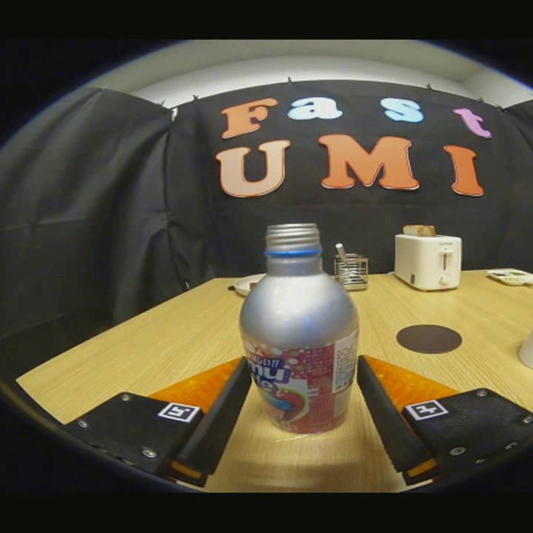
Q1. Of the bottle and the wood-grain table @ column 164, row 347, which sits deeper in the scene?
A1. the wood-grain table

Q2. Would the bottle go between two walls 1 in apart?
A2. no

Q3. The wood-grain table from the bottle @ column 299, row 334, distance?
A3. approximately 11.9 in

